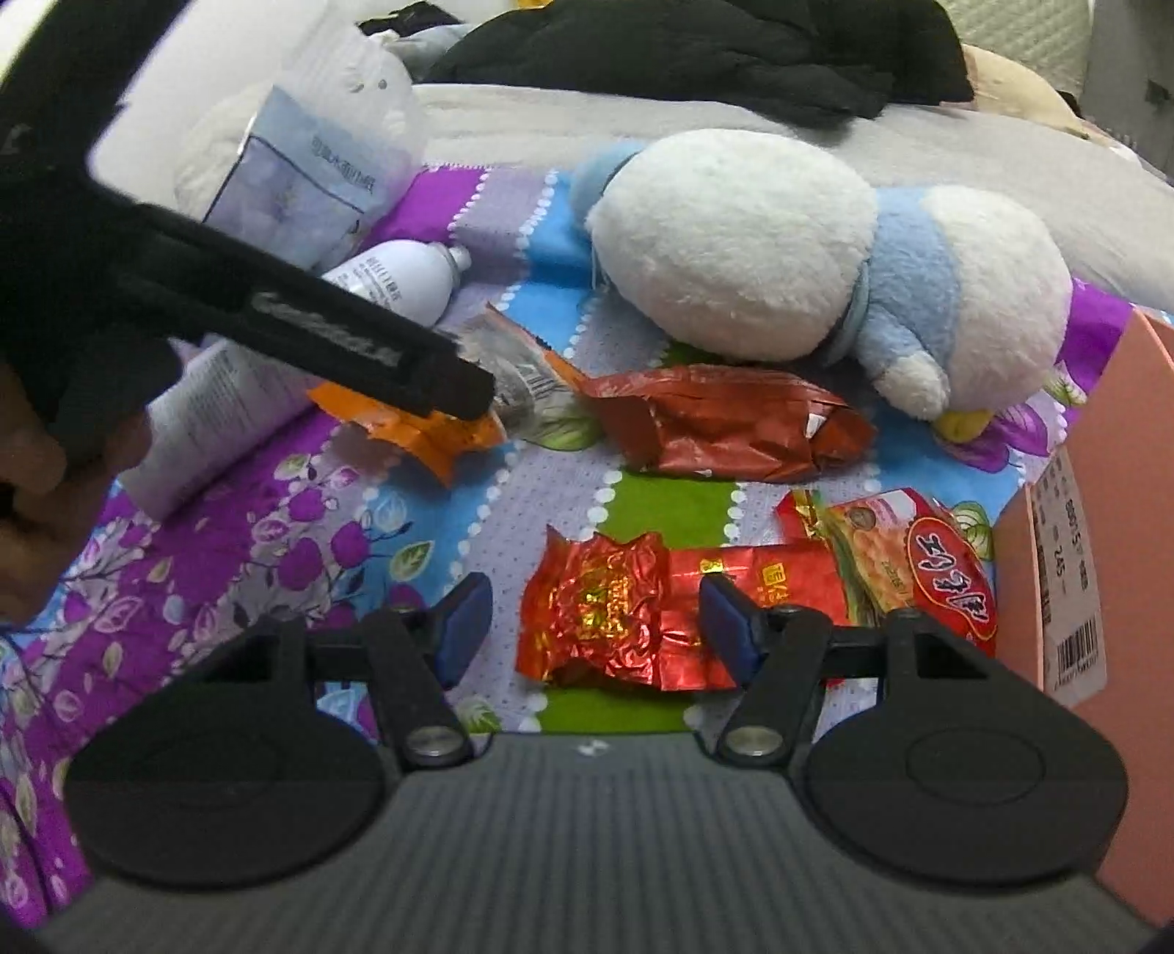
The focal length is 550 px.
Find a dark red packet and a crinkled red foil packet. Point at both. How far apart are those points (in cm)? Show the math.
Dark red packet: pixel (720, 434), depth: about 21.7 cm
Crinkled red foil packet: pixel (610, 617), depth: about 15.8 cm
Gap across the image: about 7.3 cm
Depth gap = 21.7 - 15.8 = 5.9 cm
Distance = sqrt(gap across the image^2 + depth gap^2) = sqrt(7.3^2 + 5.9^2) = 9.4 cm
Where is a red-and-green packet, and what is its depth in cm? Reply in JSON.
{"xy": [918, 566], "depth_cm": 16.9}
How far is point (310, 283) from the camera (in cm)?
11.0
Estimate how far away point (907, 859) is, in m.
0.034
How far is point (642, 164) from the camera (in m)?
0.217
